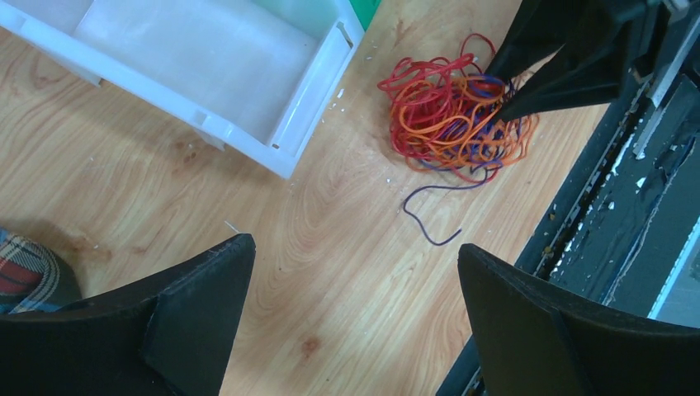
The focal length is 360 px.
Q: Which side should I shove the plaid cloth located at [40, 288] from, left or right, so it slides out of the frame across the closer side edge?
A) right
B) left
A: A) right
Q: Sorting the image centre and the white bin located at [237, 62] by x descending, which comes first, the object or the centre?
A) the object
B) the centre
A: B) the centre
